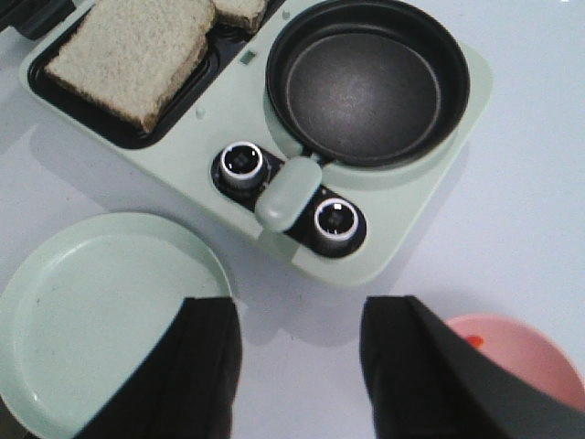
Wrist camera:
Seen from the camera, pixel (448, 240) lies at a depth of 16.2 inches.
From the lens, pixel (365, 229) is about 13.6 inches away.
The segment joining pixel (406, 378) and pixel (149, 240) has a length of 13.5 inches.
